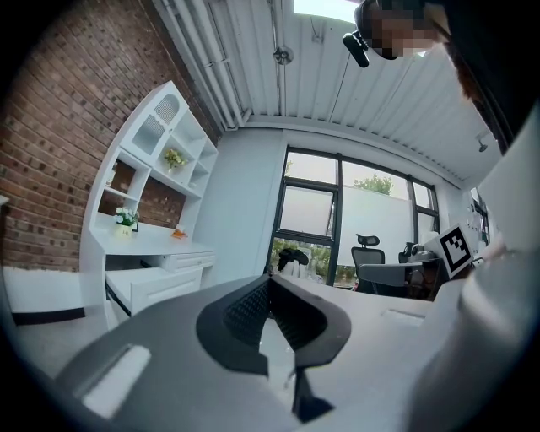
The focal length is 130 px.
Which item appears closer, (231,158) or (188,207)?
(188,207)

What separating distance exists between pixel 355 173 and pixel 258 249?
82.31 inches

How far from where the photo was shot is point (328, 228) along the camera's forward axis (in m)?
1.848

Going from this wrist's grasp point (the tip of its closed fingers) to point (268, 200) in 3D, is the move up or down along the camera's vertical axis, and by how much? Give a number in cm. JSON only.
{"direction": "up", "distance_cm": 21.9}

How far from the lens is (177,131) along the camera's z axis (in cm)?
102.7

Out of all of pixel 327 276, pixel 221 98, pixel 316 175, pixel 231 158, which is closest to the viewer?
pixel 221 98

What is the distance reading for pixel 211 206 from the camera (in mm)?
1655

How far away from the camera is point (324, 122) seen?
5.750 ft

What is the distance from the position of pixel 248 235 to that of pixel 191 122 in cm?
141.5

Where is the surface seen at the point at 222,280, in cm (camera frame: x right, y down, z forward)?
(-59.8, 84.4, 142.7)

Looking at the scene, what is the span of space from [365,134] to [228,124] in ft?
7.525

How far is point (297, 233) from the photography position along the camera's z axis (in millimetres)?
1794

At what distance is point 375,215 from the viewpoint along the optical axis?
179.4 cm

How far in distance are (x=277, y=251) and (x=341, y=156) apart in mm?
2003

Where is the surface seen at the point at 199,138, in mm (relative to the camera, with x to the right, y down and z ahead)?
(-809, -852, 1229)

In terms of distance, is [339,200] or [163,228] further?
[339,200]

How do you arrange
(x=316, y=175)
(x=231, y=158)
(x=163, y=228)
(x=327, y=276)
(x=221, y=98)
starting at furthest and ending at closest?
1. (x=316, y=175)
2. (x=231, y=158)
3. (x=327, y=276)
4. (x=221, y=98)
5. (x=163, y=228)

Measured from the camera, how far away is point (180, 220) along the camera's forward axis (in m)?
1.345

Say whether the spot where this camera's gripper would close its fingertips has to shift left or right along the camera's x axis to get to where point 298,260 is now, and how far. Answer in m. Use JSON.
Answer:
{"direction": "right", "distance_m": 0.339}

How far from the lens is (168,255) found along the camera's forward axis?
0.631m

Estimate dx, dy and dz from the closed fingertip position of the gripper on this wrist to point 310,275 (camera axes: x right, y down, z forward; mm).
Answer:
(558, 819, 1519)

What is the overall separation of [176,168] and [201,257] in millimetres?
932

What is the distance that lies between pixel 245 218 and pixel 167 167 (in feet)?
3.412

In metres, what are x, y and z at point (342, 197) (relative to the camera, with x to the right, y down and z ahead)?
(1.171, -0.245, 1.886)

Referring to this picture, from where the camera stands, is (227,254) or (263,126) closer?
(227,254)

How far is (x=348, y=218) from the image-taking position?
1811mm

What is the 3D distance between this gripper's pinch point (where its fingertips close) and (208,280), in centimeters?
138.8
